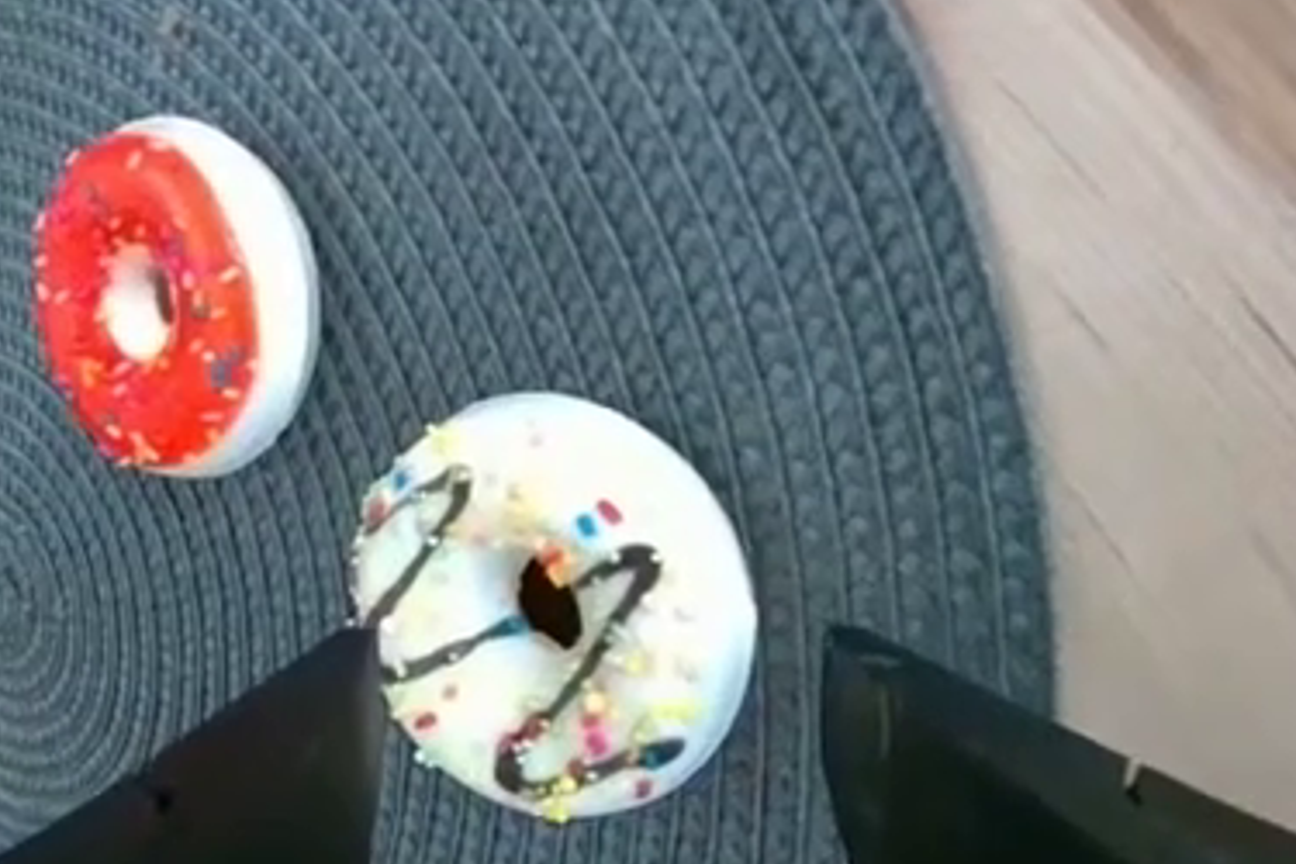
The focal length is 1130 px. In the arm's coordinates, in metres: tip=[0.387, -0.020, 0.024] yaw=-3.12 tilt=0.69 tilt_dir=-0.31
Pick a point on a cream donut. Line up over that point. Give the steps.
Cream donut: at (551, 599)
Where the gripper would land: (652, 662)
Gap right in the picture ≈ -0.014 m
Gap up in the picture ≈ 0.004 m
Picture right, in the arm's axes = (cos(yaw), sin(yaw)) = (cos(-3.12), sin(-3.12)) = (-1.000, -0.022)
Picture up, in the arm's axes = (-sin(yaw), cos(yaw)) = (0.022, -1.000)
Move = gap right × picture right + gap up × picture up = -0.014 × (-1.000, -0.022) + 0.004 × (0.022, -1.000) = (0.014, -0.004) m
New position = tip + move = (0.387, -0.020) + (0.014, -0.004) = (0.401, -0.024) m
Distance to move = √(0.014² + (-0.004)²) = 0.015 m
Lined up before the move (within 0.02 m)? 0.015 < 0.02, so yes
